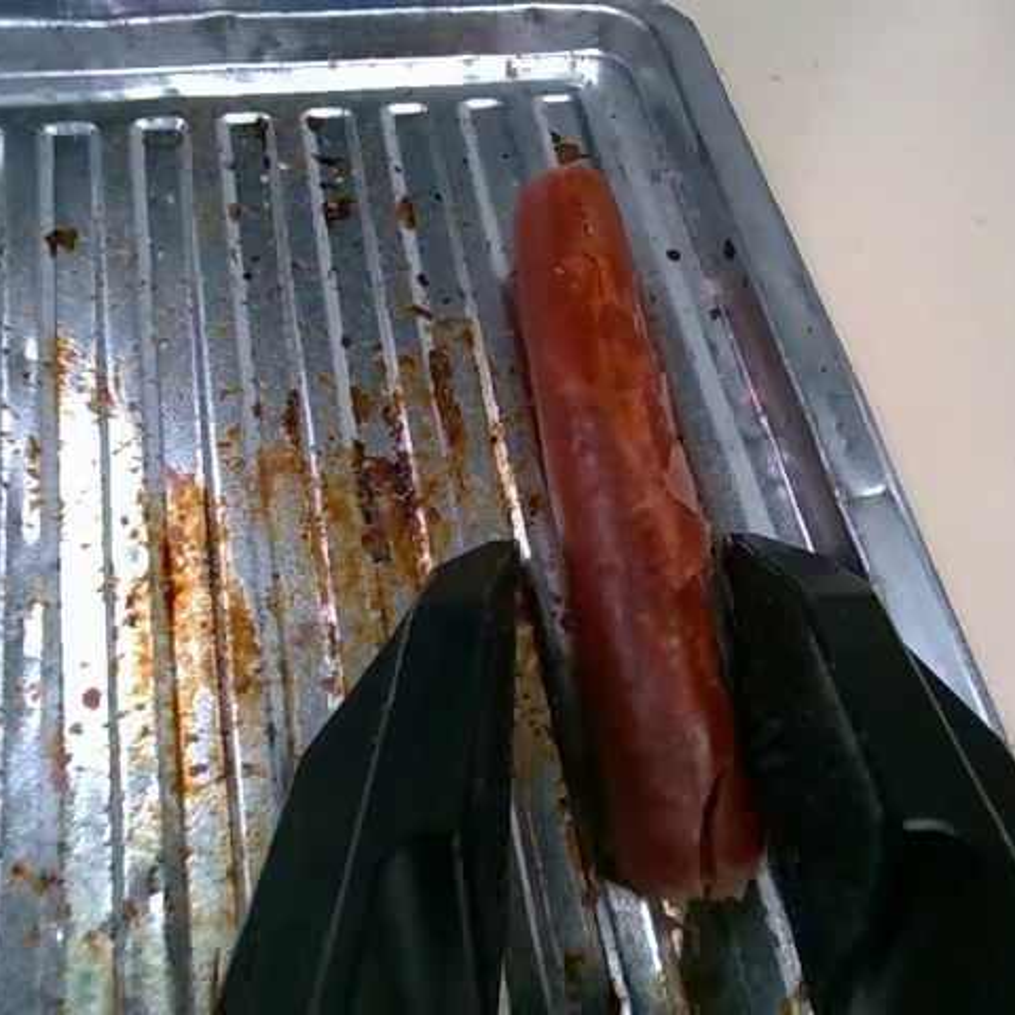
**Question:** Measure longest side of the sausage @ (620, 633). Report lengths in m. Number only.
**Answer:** 0.090

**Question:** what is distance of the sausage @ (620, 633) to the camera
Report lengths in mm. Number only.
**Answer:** 86

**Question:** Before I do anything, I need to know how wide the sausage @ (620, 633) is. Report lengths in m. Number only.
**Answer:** 0.016

